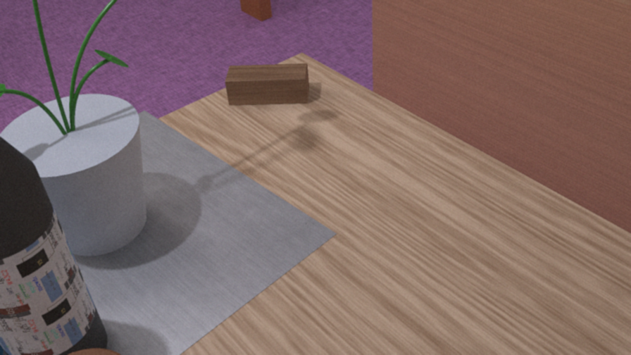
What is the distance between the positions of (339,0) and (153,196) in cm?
198.9

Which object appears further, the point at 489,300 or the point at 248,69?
the point at 248,69

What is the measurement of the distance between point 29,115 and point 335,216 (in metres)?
0.32

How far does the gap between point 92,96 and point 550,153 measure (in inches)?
22.57

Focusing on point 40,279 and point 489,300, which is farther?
point 489,300

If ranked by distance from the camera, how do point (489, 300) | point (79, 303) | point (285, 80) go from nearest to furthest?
point (79, 303), point (489, 300), point (285, 80)

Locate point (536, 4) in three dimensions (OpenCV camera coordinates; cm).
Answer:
(26.1, -20.5, 77.9)

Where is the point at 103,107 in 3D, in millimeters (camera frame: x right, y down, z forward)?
(-208, -68, 644)

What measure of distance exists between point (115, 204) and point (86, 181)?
4.8 cm

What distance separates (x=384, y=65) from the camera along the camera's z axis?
105.3 centimetres

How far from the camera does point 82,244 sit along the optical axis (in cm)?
64.0

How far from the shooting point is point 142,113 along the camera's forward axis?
33.35 inches

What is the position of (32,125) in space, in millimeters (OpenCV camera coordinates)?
(-270, -50, 627)

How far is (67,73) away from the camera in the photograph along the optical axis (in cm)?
224.7

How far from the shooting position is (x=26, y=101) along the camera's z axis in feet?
6.96

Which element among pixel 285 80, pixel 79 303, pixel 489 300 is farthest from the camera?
pixel 285 80

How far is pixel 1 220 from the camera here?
429 mm

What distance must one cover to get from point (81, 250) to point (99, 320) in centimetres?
11.3

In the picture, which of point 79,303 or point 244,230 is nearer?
point 79,303

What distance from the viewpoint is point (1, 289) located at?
461 mm

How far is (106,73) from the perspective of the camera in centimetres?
223.0

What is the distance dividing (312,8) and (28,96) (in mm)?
2041

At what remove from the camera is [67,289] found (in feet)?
1.64
